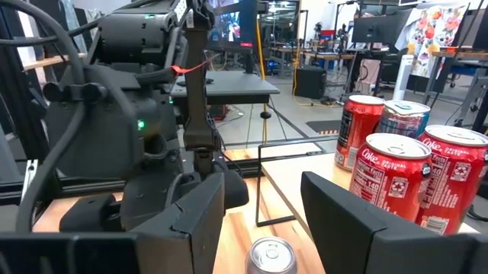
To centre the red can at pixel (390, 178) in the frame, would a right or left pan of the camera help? right
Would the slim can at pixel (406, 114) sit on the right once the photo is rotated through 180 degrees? no
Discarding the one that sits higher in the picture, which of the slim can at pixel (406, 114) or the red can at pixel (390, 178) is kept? the red can
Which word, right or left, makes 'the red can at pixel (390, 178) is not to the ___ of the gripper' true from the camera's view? left
